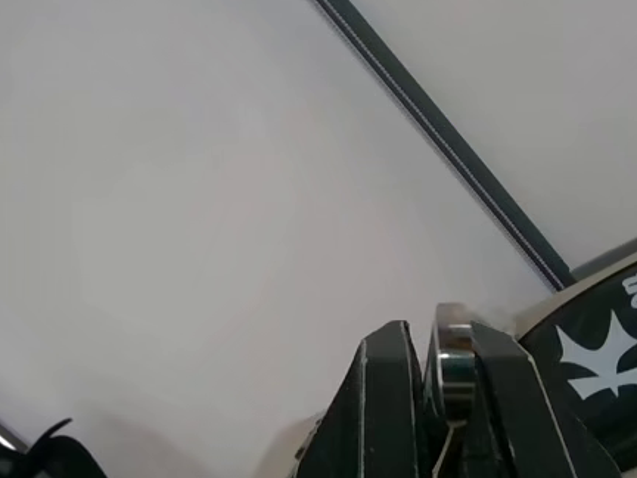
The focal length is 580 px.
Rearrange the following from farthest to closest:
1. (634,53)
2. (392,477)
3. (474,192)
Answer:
(474,192) > (634,53) > (392,477)

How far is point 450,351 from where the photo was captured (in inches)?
2.73

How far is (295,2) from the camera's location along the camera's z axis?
82.6 centimetres

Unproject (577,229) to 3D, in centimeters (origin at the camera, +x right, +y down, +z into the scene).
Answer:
(37.0, -1.4, 80.2)

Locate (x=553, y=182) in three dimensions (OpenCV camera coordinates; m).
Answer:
(0.330, -0.080, 0.793)

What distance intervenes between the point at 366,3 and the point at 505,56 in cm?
19.9

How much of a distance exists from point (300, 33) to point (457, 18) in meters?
0.226

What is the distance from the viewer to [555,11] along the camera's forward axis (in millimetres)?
691

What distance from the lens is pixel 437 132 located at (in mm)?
834

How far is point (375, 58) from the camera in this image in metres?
0.806

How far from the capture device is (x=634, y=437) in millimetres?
379

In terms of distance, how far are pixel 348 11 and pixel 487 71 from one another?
204 millimetres

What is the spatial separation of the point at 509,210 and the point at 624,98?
0.212 metres

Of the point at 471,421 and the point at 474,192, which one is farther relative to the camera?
the point at 474,192

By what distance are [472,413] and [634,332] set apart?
454 mm

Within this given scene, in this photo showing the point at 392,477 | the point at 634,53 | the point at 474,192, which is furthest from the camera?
the point at 474,192

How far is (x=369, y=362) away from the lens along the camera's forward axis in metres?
0.076

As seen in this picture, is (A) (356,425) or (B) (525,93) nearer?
(A) (356,425)

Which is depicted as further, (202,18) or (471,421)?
(202,18)

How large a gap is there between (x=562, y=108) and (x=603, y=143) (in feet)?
0.235

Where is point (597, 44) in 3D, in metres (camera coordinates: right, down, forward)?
(0.340, -0.236, 0.689)

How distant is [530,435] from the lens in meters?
0.063

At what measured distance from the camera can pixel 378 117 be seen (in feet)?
2.817
